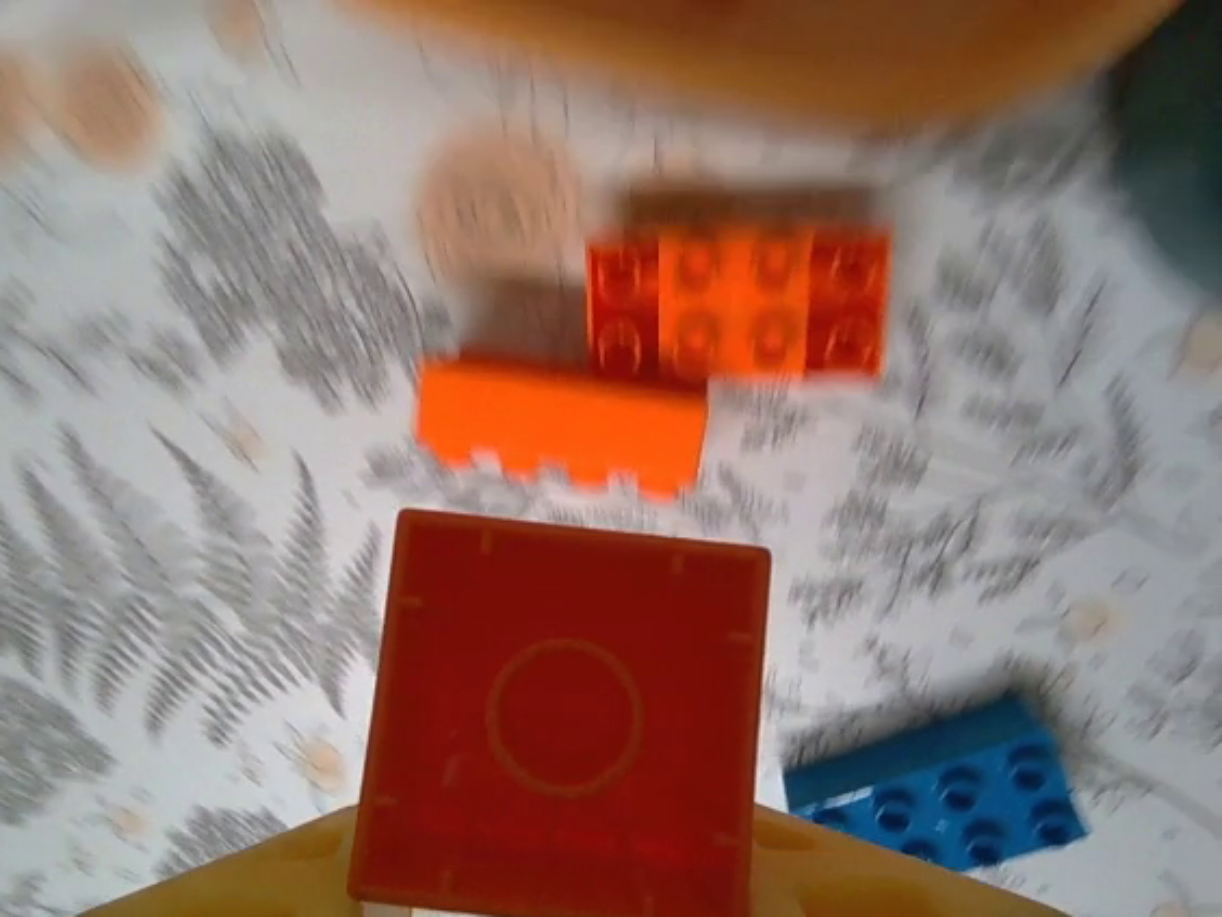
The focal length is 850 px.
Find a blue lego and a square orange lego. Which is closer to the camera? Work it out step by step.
Blue lego: pixel (958, 792), depth ~ 20.2 cm
Square orange lego: pixel (564, 731), depth ~ 7.2 cm
Comparison: 7.2 < 20.2
Closer: square orange lego
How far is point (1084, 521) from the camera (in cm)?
19.8
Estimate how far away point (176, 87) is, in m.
0.209
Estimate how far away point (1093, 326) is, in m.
0.186
